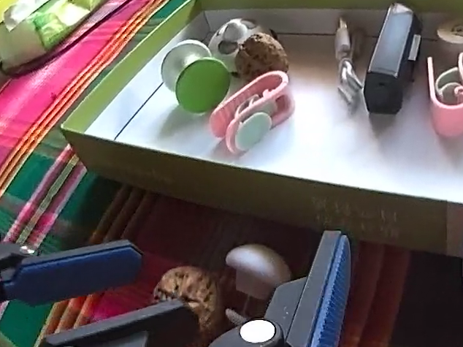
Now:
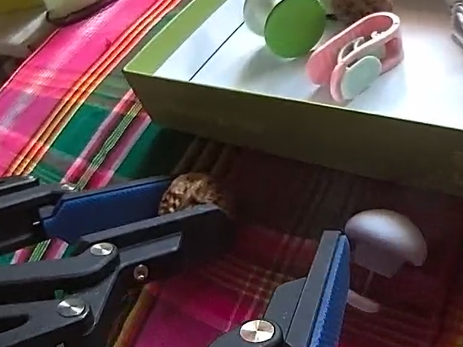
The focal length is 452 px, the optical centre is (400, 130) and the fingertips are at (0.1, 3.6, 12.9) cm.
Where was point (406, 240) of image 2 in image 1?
[273, 270]
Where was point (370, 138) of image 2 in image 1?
[254, 187]
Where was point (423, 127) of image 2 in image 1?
[288, 179]
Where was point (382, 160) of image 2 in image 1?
[264, 204]
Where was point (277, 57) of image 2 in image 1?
[189, 113]
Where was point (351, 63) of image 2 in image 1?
[244, 119]
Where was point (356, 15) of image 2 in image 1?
[253, 74]
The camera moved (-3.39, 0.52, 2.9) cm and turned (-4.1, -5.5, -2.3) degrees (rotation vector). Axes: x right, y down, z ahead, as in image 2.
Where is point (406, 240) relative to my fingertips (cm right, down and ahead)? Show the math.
Same point in image 1: (273, 270)
Lens distortion: too large to triangulate
Depth ≈ 12.6 cm
Right of the camera = (x - centre x) * depth / focal length = (406 - 400) * 12.6 / 452 = 0.2 cm
Down from the camera = (y - centre y) * depth / focal length = (240 - 130) * 12.6 / 452 = 3.1 cm
Offset = (right, down, depth) - fingertips = (0.2, 3.1, 12.6) - (0.1, 3.6, 12.9) = (0.1, -0.5, -0.3) cm
Between the fingers? yes
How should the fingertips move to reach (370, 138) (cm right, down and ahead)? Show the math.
Same point in image 1: (254, 187)
Lens distortion: too large to triangulate
Depth ≈ 14.4 cm
Right of the camera = (x - centre x) * depth / focal length = (370 - 400) * 14.4 / 452 = -1.0 cm
Down from the camera = (y - centre y) * depth / focal length = (138 - 130) * 14.4 / 452 = 0.3 cm
Offset = (right, down, depth) - fingertips = (-1.0, 0.3, 14.4) - (0.1, 3.6, 12.9) = (-1.1, -3.3, 1.5) cm
Between the fingers? no
